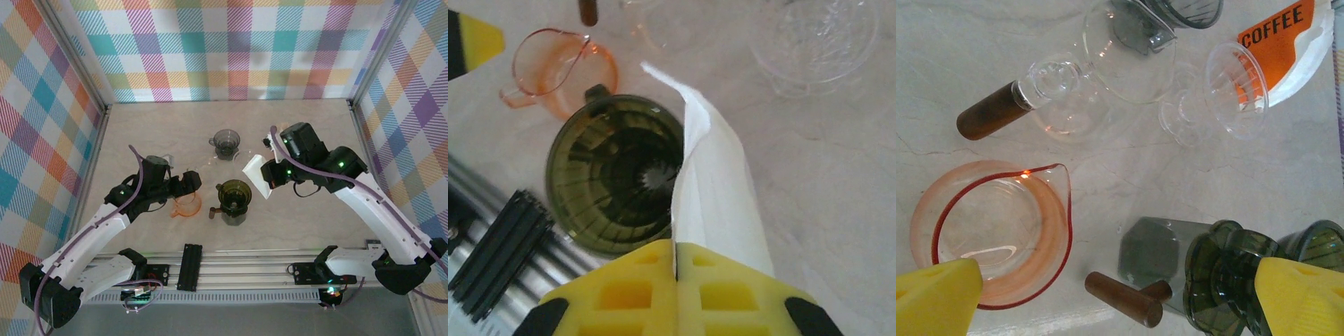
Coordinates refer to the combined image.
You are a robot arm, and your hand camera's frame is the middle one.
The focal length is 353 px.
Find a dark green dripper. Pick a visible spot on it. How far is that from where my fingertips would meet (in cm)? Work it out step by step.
Where the fingertips would meet: at (675, 260), depth ≈ 9.3 cm
Dark green dripper: at (615, 172), depth ≈ 28.4 cm
Ahead = object depth - fingertip depth = 28.4 - 9.3 = 19.1 cm
Right of the fingertips ≈ -4.5 cm
Down from the fingertips ≈ 0.0 cm
Straight-line distance = √(ahead² + right² + down²) = √(19.1² + (-4.5)² + 0.0²) = 19.6 cm
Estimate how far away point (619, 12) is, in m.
0.45
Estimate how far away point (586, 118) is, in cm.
24.5
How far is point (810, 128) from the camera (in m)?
0.36
